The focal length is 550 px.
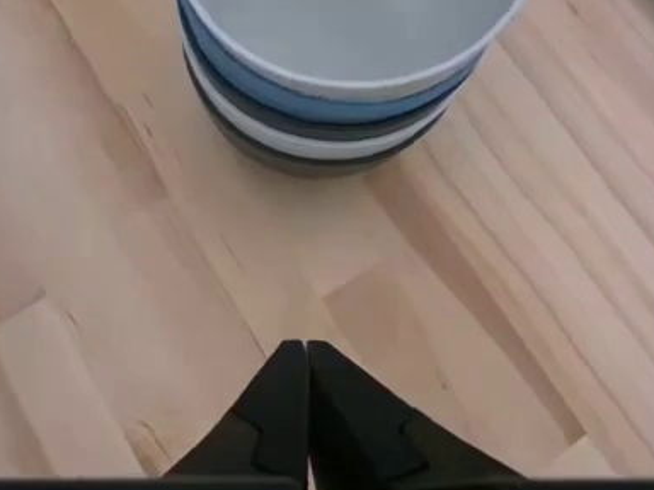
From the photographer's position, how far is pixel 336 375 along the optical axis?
88mm

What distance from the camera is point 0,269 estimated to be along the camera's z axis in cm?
30.6

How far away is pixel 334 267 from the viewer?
0.343 meters

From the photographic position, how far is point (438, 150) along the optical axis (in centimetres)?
37.9

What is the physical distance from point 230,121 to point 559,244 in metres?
0.229

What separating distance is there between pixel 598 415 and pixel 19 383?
1.119 feet

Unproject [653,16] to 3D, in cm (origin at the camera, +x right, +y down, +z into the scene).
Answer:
(23.8, -16.8, 44.4)

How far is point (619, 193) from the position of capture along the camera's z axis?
394 millimetres

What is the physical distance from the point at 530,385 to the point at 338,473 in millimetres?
298

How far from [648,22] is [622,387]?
0.269m

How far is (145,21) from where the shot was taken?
36.8 cm

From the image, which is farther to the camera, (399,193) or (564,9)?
(564,9)

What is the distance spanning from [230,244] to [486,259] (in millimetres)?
161

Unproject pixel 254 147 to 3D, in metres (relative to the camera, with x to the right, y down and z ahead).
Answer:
(-0.038, -0.050, 0.282)

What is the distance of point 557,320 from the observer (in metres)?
0.360

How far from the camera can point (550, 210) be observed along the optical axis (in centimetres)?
38.2

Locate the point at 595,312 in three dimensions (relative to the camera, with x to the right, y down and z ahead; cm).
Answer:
(16.6, 4.3, 36.6)

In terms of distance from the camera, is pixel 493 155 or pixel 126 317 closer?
pixel 126 317

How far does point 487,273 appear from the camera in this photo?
36.0 centimetres

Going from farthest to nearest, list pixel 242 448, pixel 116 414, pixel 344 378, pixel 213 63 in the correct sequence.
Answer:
1. pixel 116 414
2. pixel 213 63
3. pixel 344 378
4. pixel 242 448

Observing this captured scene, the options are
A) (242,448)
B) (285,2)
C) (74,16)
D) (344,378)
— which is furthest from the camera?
(74,16)

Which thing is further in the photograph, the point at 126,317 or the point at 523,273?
the point at 523,273
